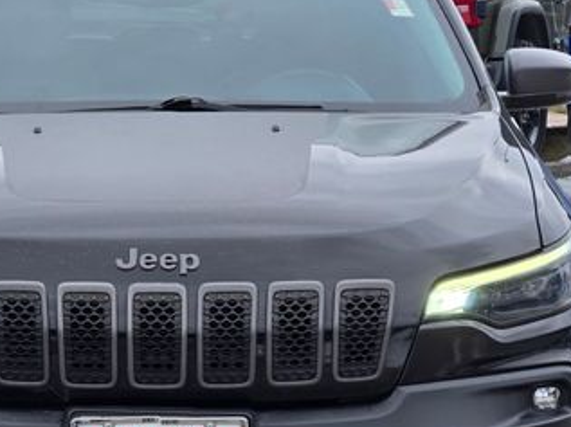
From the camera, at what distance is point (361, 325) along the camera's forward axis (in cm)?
336

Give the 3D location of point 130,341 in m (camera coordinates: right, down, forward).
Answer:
(-0.26, 0.22, 3.29)

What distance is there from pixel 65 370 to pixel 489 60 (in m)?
10.8

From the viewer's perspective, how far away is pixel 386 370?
11.0 feet

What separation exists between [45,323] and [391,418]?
608 mm

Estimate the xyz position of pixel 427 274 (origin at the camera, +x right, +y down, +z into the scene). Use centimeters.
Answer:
(25, 11, 342)

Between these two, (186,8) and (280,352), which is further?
(186,8)

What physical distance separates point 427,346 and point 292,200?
0.39 meters

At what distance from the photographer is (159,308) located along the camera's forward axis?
130 inches

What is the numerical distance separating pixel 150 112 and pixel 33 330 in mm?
1088

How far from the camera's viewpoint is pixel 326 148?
13.0ft

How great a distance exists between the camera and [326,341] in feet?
11.0

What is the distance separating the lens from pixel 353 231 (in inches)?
136

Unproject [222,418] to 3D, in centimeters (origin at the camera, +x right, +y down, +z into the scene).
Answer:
(-11, 34, 328)

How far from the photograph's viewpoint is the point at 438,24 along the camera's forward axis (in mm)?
4868

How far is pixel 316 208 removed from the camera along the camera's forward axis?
11.6 ft

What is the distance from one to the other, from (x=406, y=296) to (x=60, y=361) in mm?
607

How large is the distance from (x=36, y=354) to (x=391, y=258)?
0.64 meters

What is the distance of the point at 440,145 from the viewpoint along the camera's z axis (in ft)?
13.2

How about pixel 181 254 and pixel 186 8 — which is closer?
pixel 181 254
